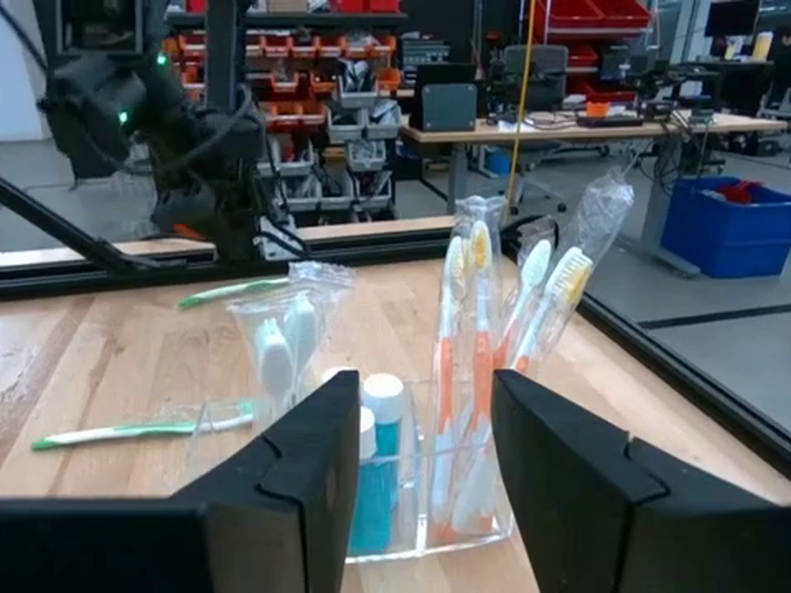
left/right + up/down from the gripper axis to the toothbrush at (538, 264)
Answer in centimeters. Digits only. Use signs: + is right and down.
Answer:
9.0, 4.0
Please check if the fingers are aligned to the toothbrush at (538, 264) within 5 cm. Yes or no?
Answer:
no
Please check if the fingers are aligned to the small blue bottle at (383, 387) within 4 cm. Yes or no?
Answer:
no
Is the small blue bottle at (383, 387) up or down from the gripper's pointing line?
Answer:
down
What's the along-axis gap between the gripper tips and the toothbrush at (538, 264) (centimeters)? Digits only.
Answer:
22.1
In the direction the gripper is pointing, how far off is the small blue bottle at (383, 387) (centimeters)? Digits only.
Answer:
17.2
